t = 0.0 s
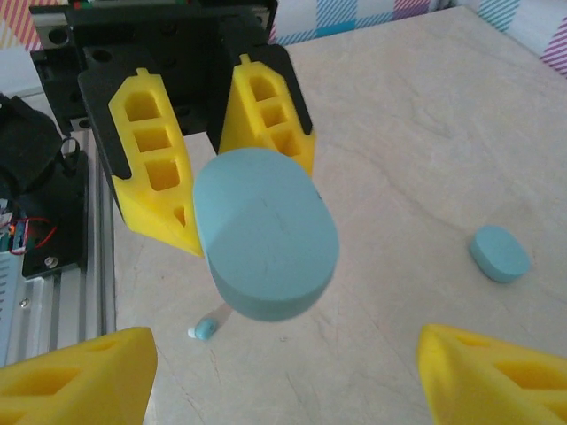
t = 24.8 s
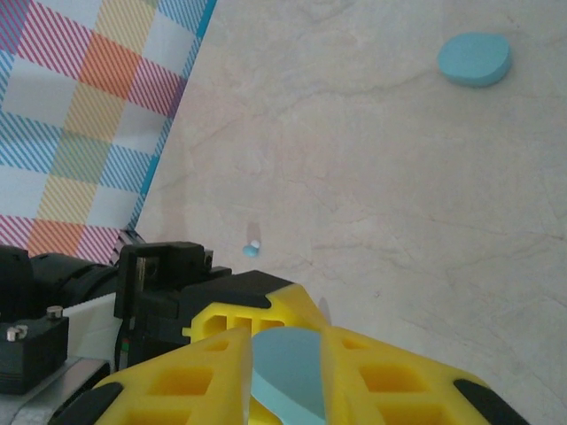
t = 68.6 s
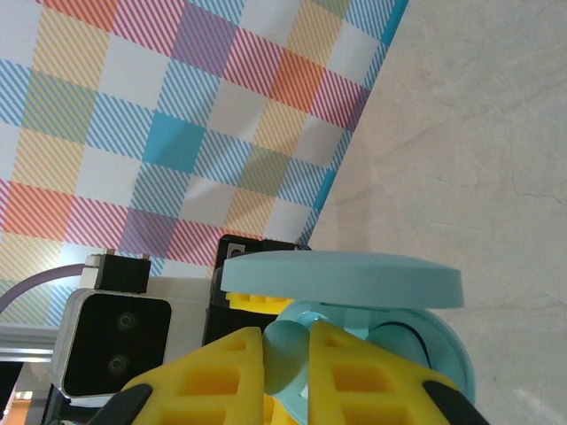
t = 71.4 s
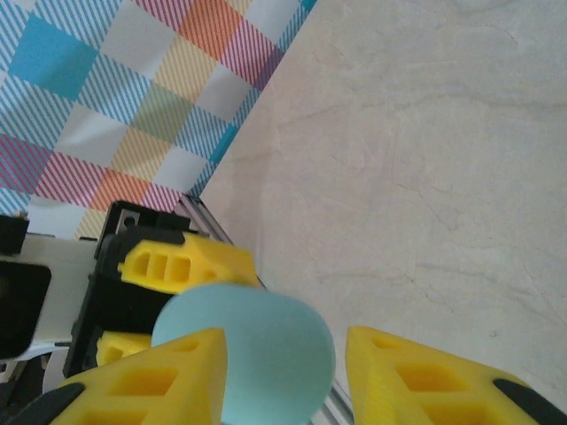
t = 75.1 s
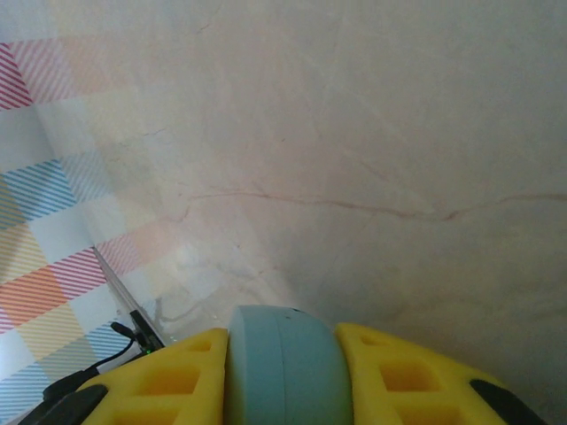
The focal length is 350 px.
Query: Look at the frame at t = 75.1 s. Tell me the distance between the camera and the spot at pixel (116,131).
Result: 220 millimeters
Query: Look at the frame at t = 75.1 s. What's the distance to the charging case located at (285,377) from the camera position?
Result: 72 millimeters
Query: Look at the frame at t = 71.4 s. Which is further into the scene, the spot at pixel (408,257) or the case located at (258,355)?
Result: the spot at pixel (408,257)
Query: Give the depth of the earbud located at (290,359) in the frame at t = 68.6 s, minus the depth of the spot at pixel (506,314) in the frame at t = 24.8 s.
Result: -194 millimeters
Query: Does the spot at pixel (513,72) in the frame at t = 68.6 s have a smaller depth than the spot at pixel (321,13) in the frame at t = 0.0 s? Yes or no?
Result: yes
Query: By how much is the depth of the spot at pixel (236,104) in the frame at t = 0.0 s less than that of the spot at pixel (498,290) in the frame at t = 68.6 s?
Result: 214 millimeters
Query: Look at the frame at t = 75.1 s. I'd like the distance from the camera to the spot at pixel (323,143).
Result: 85 millimeters
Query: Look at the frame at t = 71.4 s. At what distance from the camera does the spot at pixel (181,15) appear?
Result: 554 millimeters
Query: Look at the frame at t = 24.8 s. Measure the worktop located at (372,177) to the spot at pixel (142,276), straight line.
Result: 282 millimeters
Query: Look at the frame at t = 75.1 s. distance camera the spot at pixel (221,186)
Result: 136 millimeters
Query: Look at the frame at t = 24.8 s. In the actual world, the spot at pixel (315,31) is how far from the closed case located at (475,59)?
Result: 233 millimeters
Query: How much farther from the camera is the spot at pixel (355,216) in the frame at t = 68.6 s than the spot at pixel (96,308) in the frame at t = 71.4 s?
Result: 433 millimeters
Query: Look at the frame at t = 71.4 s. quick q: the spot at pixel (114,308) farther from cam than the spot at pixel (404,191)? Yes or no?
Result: no
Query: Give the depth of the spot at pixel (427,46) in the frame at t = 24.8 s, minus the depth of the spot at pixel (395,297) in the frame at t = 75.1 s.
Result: 274 millimeters
